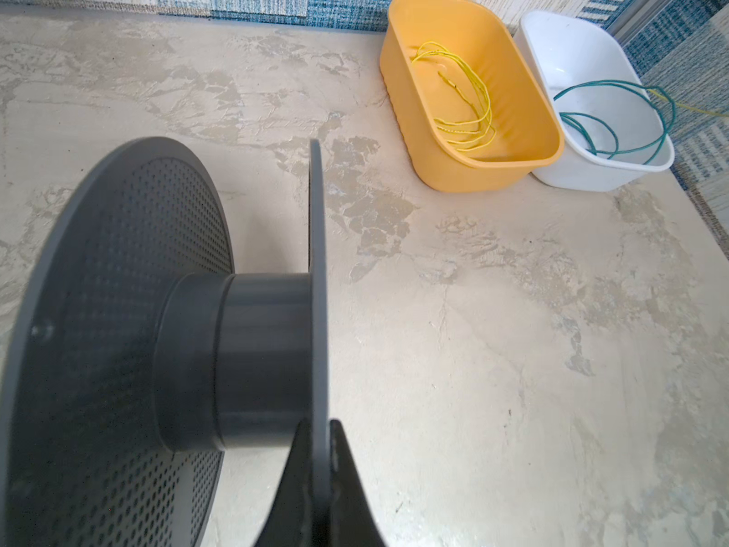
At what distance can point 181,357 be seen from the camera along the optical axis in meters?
0.103

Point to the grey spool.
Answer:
[116,331]

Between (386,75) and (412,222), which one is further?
(386,75)

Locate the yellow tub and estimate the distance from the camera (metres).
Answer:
(461,175), 0.333 metres

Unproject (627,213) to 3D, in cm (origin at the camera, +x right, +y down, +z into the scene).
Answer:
(35.0, -7.7, 46.5)

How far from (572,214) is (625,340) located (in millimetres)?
149

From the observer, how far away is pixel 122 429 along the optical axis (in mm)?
85

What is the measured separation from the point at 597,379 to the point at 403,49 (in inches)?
15.17

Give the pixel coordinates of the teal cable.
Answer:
(613, 86)

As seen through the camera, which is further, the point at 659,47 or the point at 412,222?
the point at 659,47

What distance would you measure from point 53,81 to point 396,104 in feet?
1.231

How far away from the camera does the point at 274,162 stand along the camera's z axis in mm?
318

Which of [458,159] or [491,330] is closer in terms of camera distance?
[458,159]

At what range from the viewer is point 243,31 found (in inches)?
14.51

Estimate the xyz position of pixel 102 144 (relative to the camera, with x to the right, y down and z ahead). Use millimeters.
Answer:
(-258, -119, 265)

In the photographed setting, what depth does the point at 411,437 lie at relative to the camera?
0.272 meters

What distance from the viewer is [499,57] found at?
41.7 centimetres

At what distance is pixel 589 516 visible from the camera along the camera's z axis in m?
0.301

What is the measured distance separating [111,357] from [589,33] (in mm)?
663

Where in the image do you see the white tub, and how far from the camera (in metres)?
(588, 177), 0.407 metres

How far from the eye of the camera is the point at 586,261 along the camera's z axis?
0.409m
